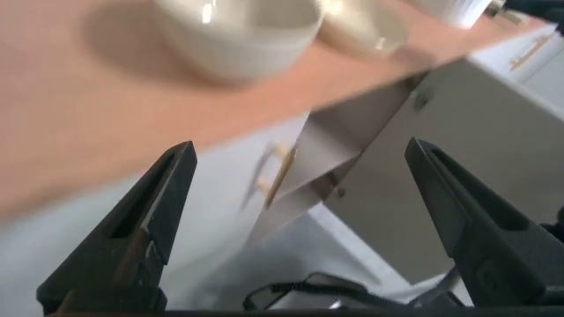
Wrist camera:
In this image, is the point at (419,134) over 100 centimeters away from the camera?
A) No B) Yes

A

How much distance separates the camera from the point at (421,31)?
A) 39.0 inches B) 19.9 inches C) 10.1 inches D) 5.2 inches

B

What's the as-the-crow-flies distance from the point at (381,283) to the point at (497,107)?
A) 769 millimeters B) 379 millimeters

A

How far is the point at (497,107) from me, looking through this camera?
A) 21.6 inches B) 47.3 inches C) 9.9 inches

A

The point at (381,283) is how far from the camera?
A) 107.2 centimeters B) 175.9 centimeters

A

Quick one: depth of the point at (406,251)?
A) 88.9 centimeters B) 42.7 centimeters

A

